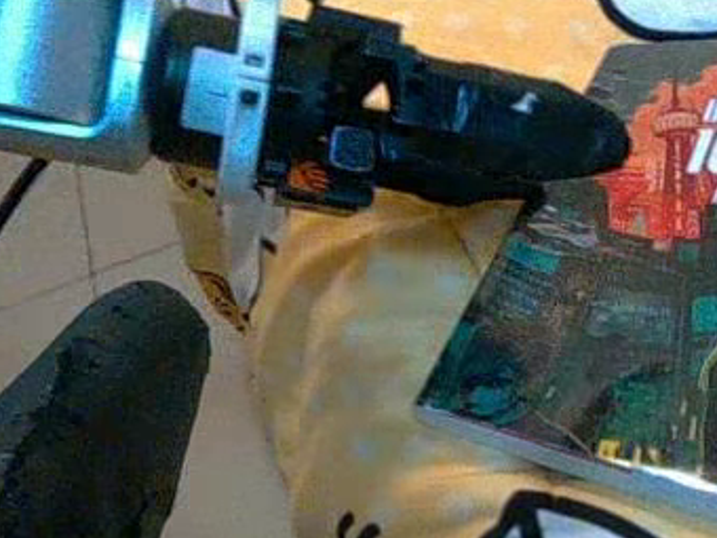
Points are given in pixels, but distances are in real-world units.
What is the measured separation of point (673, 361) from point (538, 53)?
6.88 inches

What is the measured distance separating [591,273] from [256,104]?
0.127 meters

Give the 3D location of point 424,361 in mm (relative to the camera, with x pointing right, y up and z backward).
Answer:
(23, -33, -299)

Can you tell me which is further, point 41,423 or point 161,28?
point 161,28

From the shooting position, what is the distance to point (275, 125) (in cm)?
25.3

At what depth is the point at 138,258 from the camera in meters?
1.274

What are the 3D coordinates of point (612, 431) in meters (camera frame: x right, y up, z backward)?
(0.075, -0.048, -0.249)

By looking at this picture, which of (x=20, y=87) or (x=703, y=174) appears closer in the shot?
(x=20, y=87)

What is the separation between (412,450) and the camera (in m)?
0.286

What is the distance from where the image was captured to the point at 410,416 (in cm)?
29.3

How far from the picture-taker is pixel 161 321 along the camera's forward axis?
0.312 ft

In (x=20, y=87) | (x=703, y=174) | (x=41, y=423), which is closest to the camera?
(x=41, y=423)

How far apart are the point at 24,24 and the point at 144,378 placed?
183 millimetres

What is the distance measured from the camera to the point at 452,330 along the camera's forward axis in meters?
0.299

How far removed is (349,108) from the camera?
0.258 metres

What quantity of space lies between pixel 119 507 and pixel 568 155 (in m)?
0.221

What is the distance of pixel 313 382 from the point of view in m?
0.360

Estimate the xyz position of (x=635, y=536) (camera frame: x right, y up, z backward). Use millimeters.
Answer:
(76, -74, -232)

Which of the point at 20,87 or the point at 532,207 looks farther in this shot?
the point at 532,207

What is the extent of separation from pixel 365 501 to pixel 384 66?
0.146m

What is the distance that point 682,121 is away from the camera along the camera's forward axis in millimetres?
322

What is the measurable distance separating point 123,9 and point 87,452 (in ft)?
0.657

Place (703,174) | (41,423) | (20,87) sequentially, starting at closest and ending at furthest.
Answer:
(41,423) → (20,87) → (703,174)
